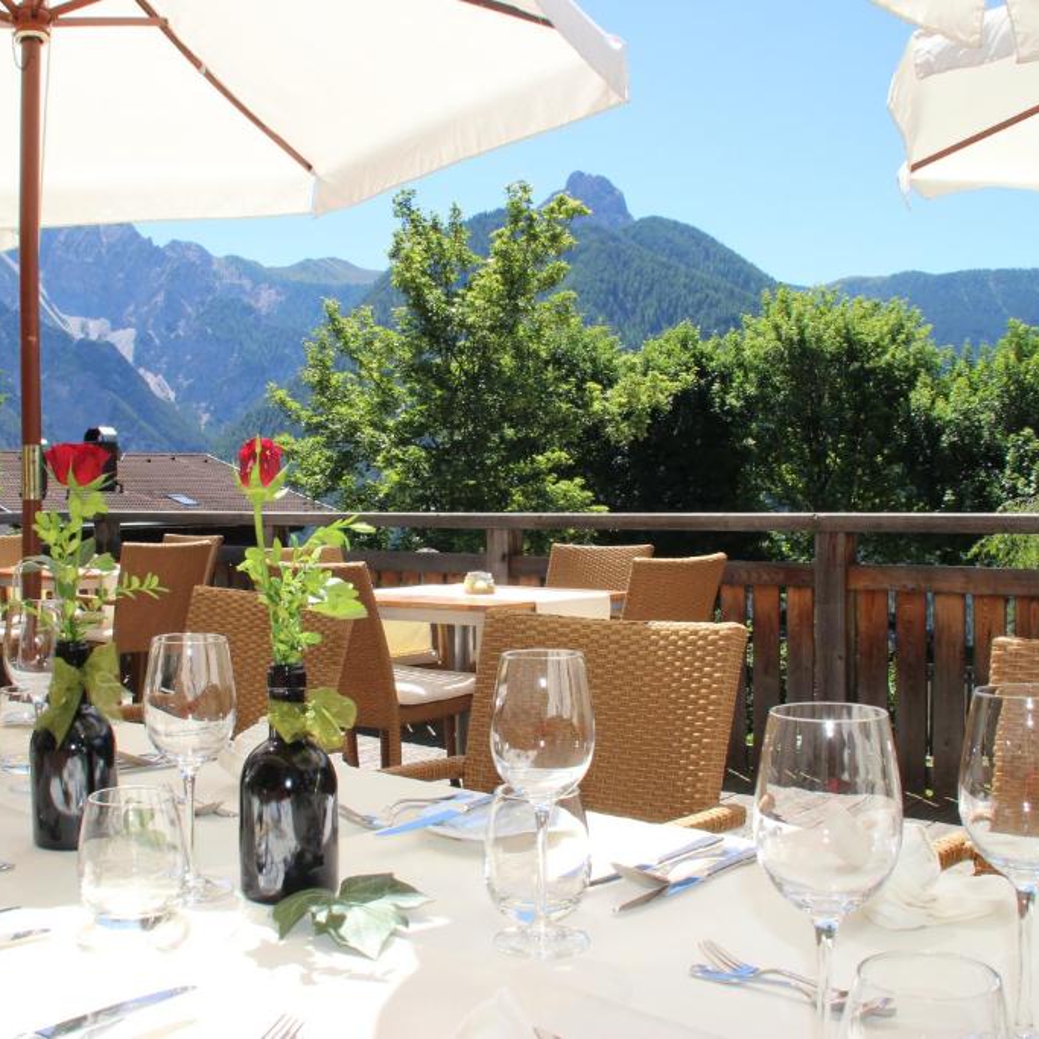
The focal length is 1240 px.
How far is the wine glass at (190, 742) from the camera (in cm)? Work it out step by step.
Edge pixels: (188, 632), (188, 902)
Real span ≈ 27.5 cm
Apparent span = 902 - 632 = 270 px
Distance from the camera = focal length * real span / apparent span = 1240 * 27.5 / 270 = 126.3 cm
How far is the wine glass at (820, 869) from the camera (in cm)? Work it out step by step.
Edge pixels: (826, 700), (826, 1038)
Real span ≈ 20.9 cm
Apparent span = 1038 - 700 = 338 px
Distance from the camera = focal length * real span / apparent span = 1240 * 20.9 / 338 = 76.7 cm
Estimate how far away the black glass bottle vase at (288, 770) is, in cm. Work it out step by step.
Edge pixels: (287, 664), (287, 898)
Real span ≈ 21.3 cm
Apparent span = 898 - 664 = 234 px
Distance from the camera = focal length * real span / apparent span = 1240 * 21.3 / 234 = 112.9 cm
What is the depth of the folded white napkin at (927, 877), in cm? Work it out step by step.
Edge pixels: (866, 907), (1011, 906)
Real span ≈ 12.5 cm
Apparent span = sqrt((1011 - 866)^2 + (907 - 906)^2) = 145 px
Distance from the camera = focal length * real span / apparent span = 1240 * 12.5 / 145 = 106.9 cm
